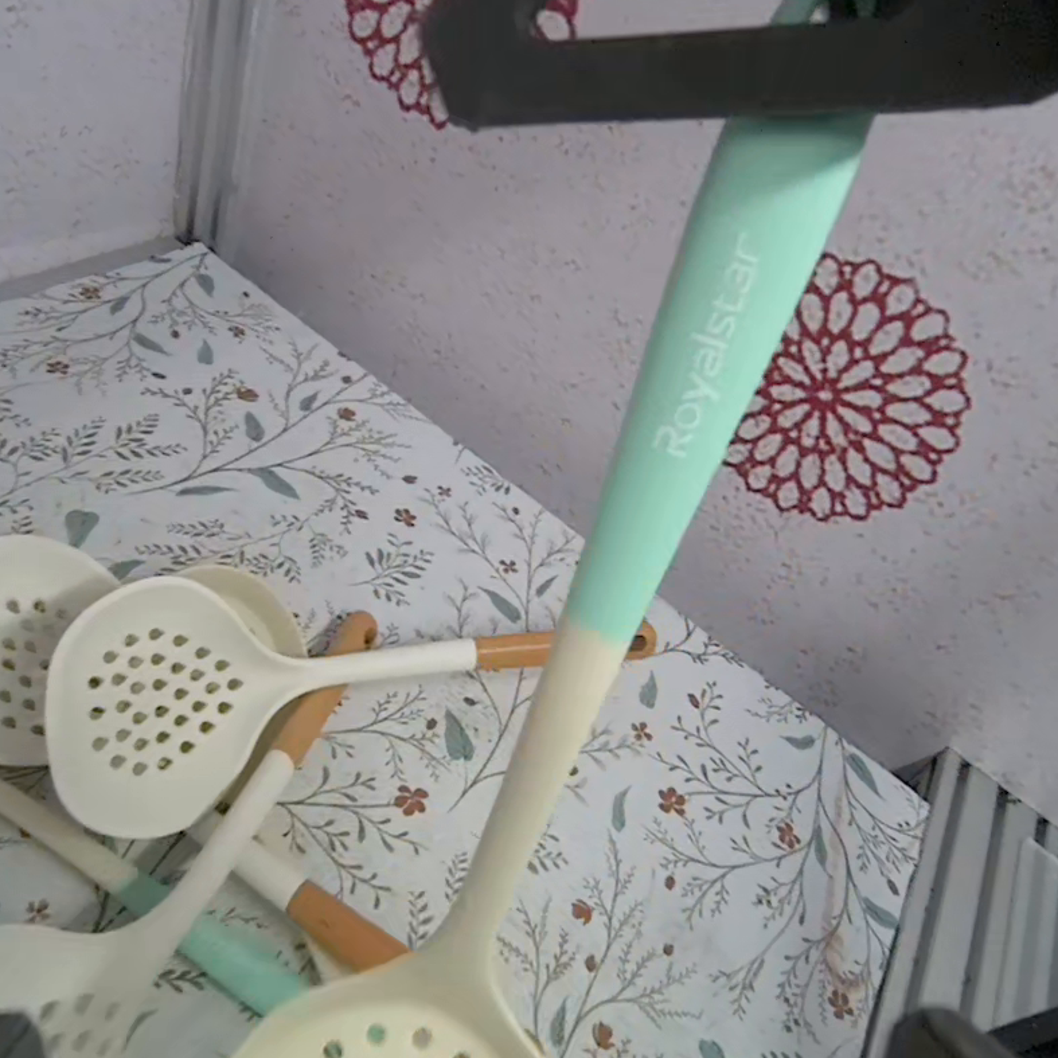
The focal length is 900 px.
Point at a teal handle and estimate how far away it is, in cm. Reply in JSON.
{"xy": [785, 166], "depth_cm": 12.1}
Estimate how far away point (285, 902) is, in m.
0.402
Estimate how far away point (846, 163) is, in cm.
12.1
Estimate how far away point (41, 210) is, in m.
0.683
